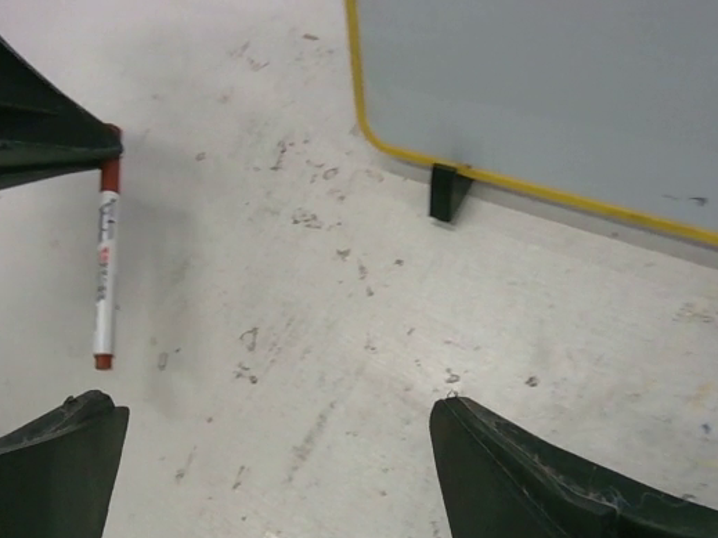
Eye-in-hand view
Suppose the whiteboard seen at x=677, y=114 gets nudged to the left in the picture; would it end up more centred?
Yes.
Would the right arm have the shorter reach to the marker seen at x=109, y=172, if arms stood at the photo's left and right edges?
No.
